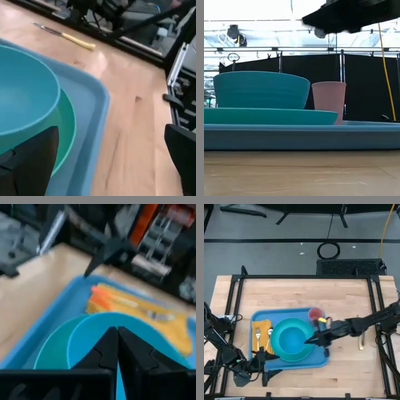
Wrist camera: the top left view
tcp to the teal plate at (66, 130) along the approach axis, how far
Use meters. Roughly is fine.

0.11 meters

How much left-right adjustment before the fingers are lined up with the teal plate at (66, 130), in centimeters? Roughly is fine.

left 5 centimeters

